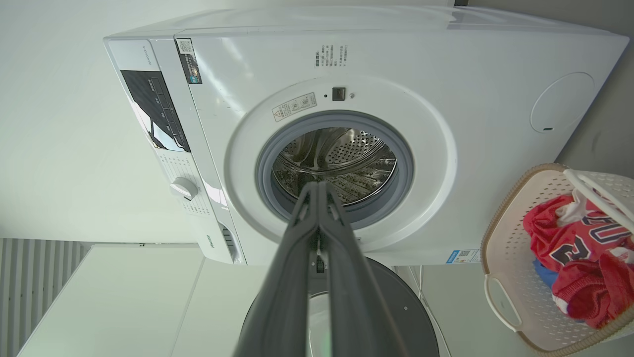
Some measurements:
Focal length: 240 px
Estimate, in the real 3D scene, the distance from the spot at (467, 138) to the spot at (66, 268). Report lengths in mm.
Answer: 2466 mm.
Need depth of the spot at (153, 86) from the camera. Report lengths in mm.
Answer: 401 mm.
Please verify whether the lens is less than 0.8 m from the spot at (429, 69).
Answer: Yes.
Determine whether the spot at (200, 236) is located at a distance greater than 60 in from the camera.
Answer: No.
